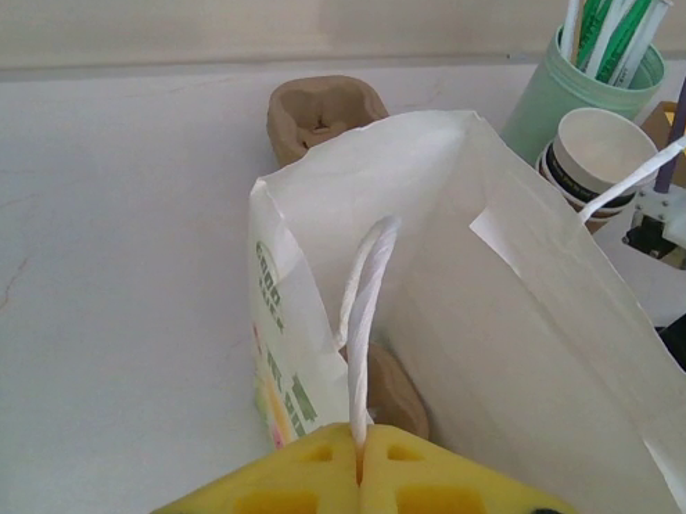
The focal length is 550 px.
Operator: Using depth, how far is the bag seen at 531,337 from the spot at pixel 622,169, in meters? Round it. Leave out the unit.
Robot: 0.25
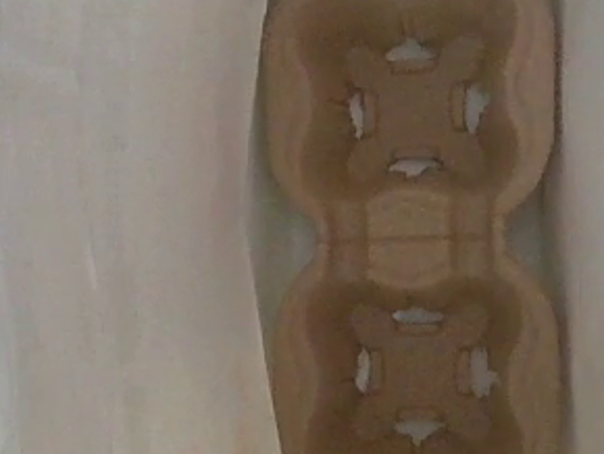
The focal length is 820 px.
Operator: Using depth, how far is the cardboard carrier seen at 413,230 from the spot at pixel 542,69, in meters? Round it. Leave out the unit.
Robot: 0.07
